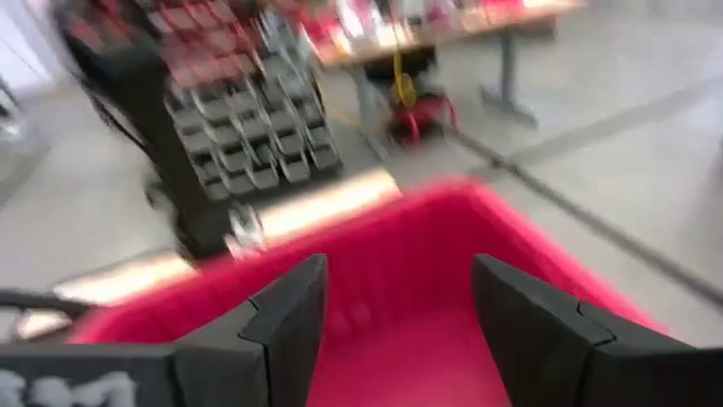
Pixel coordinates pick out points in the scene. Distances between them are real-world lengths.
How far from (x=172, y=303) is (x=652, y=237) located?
84.22 inches

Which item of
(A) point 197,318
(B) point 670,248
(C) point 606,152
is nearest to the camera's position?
(A) point 197,318

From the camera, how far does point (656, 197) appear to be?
77.82 inches

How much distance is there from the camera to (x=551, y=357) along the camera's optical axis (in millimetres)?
67

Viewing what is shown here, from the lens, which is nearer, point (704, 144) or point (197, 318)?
point (197, 318)

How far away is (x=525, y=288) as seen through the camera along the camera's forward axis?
0.078 meters

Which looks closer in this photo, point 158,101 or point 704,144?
point 158,101

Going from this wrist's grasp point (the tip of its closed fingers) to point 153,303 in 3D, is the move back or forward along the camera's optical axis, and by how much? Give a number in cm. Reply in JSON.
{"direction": "forward", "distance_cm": 24.9}

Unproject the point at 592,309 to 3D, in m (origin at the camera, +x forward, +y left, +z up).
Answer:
(0.069, -0.044, -0.020)

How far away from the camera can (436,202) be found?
0.421 m

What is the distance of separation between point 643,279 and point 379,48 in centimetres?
173.3

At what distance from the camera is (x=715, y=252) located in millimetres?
1645

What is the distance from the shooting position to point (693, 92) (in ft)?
9.155

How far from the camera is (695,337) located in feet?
4.485

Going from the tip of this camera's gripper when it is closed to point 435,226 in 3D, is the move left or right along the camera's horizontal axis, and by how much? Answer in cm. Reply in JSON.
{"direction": "right", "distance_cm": 7.6}

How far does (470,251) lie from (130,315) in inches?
14.56

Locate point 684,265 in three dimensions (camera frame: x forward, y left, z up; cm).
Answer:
(162.1, -144.9, -26.7)

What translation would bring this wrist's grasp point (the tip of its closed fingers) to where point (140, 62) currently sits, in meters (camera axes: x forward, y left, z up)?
(0.261, 0.240, 0.166)

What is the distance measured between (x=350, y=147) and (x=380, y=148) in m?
0.236

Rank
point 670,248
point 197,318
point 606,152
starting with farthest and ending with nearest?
point 606,152, point 670,248, point 197,318

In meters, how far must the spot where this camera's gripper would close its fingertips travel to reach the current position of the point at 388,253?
0.320

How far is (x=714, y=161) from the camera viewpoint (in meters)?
2.135

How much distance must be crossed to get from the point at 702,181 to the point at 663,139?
46.8 centimetres

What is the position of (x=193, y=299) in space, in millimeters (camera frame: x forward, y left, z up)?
(369, 173, -95)

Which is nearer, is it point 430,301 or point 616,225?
point 430,301

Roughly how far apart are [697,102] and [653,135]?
630mm

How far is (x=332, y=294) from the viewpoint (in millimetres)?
421
